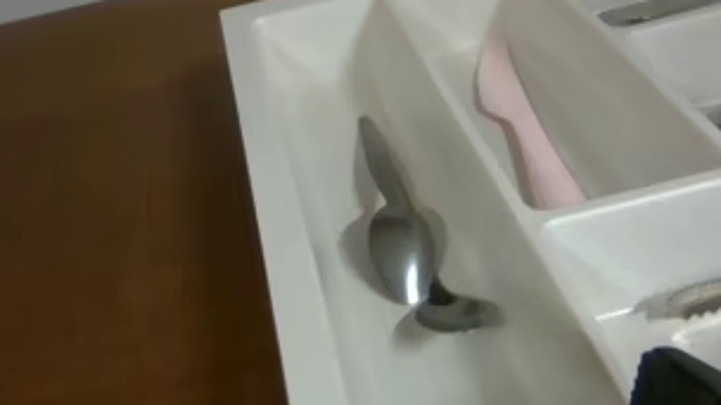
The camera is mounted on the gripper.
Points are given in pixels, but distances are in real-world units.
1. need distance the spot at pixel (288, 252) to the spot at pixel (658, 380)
19.4 cm.
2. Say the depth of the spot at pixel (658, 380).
9.6 cm.
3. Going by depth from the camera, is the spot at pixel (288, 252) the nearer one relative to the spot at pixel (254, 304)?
Yep.
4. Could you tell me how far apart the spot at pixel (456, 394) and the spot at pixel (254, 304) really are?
9.3 cm.
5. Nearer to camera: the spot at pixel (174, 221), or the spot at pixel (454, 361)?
The spot at pixel (454, 361).
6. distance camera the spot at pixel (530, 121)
39.0 cm.
